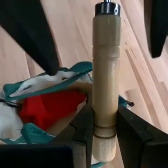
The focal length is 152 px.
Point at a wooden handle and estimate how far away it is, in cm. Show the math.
Location: (103, 116)
Edges: (92, 81), (117, 81)
Apparent size = 117 − 92 = 25 px
Actual size ≈ 1.5 cm
Distance from the camera = focal length × actual size ÷ apparent size = 152 × 1.5 ÷ 25 = 9.1 cm
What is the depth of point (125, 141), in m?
0.079
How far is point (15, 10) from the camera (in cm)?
6.6
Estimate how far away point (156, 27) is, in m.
0.065
